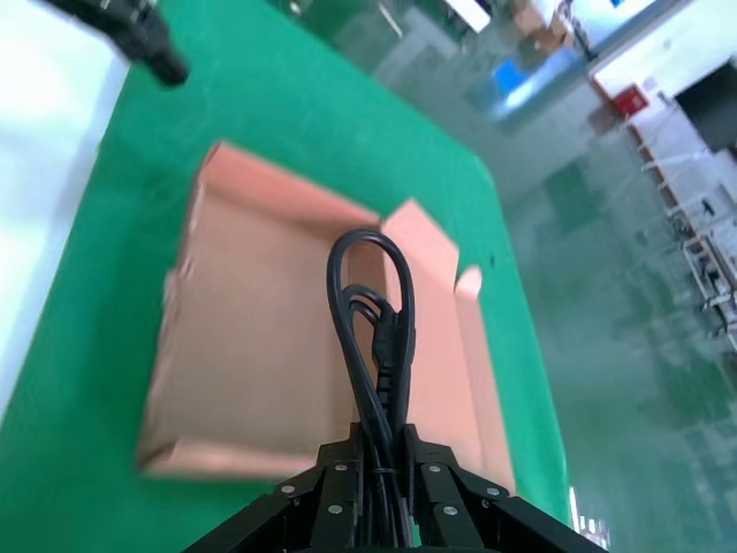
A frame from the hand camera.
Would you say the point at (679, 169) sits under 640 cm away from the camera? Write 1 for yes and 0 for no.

1

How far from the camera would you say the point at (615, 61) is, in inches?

215.8 in.

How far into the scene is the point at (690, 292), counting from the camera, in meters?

4.165 m.

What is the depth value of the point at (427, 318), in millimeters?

503 mm.

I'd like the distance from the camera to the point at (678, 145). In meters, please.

5.151 m.

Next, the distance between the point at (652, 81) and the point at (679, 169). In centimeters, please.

120.0 cm.

